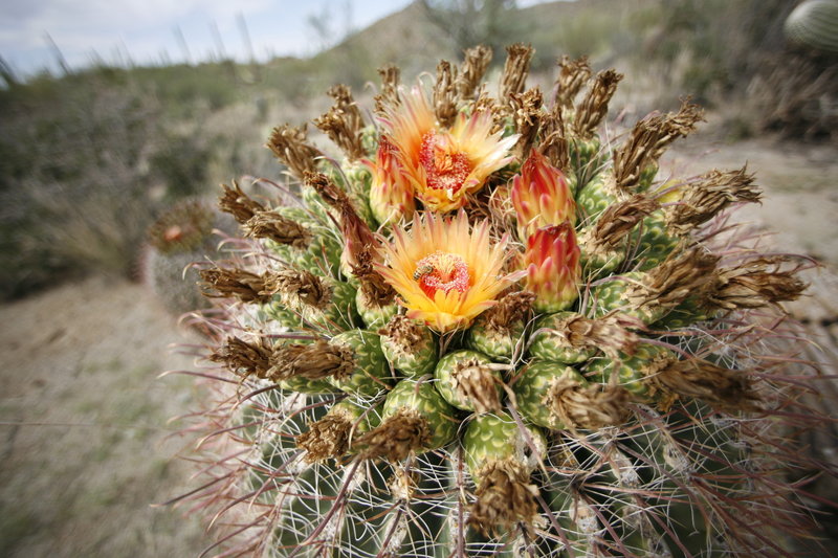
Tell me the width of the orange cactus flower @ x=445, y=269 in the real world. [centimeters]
~5.3cm

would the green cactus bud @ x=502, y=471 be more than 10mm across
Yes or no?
yes

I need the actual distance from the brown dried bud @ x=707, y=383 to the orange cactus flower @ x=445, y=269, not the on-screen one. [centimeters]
~11.0cm

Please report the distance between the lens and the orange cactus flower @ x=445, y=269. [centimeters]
~21.7cm

